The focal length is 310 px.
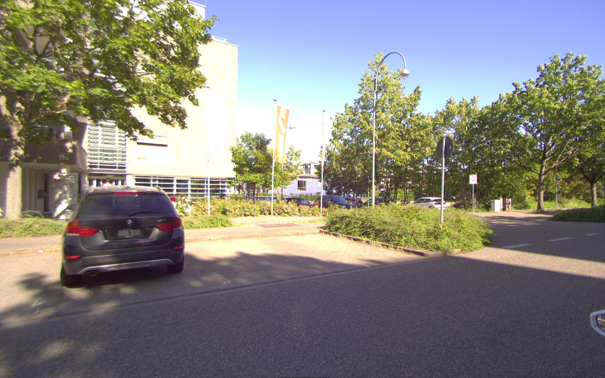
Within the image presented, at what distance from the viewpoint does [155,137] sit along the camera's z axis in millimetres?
21024

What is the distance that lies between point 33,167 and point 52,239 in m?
13.7

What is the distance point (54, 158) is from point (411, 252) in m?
15.0

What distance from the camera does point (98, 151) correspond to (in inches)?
769

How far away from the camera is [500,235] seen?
1131 centimetres

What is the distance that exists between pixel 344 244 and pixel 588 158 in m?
36.3

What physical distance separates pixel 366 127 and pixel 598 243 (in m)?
12.0

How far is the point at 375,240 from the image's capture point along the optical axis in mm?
8832

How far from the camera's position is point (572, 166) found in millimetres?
34214

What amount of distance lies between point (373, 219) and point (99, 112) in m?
11.3

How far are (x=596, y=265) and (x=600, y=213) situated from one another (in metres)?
18.7

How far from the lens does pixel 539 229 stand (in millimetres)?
13407

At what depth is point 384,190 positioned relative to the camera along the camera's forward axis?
126 ft

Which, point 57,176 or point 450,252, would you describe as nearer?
point 450,252

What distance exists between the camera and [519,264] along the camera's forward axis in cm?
651

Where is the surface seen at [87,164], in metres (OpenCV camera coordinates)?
(-13.40, -1.58, 19.10)

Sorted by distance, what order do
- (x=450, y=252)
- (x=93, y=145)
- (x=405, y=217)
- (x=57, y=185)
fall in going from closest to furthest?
(x=450, y=252) < (x=405, y=217) < (x=57, y=185) < (x=93, y=145)

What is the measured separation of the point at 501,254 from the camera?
25.2 ft

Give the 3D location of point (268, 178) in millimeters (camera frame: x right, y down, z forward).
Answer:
(-2046, -715, 17461)

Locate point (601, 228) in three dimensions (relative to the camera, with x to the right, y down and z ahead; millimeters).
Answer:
(12914, 1552, 13501)

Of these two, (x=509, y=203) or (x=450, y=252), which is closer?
(x=450, y=252)

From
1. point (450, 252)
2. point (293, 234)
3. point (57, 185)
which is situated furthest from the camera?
point (57, 185)

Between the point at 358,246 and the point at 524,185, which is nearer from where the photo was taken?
the point at 358,246
